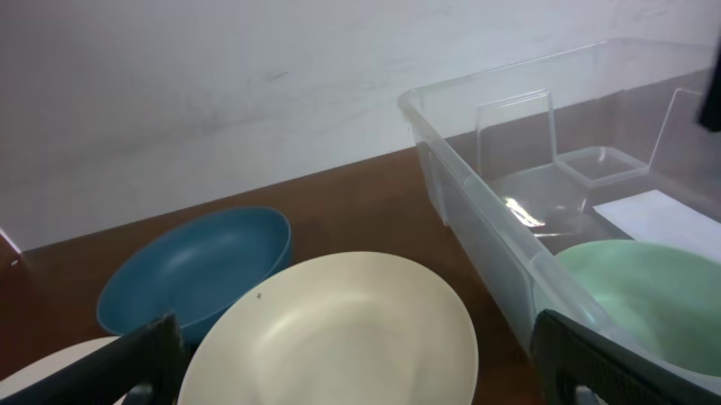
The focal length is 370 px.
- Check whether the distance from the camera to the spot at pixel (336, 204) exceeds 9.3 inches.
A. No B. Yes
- B. Yes
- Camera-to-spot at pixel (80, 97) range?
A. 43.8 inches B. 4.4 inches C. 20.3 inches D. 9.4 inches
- C. 20.3 inches
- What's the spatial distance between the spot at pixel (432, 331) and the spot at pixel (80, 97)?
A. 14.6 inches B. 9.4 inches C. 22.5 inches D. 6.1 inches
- C. 22.5 inches
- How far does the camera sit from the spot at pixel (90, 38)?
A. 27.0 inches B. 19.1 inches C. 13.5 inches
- B. 19.1 inches
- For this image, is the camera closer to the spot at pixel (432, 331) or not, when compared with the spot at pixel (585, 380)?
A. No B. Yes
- A. No
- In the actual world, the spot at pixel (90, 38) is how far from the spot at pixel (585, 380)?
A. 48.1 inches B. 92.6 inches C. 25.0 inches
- C. 25.0 inches
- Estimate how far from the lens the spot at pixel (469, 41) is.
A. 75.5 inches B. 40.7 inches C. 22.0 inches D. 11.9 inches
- C. 22.0 inches
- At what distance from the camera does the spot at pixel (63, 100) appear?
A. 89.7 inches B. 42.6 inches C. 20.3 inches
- C. 20.3 inches
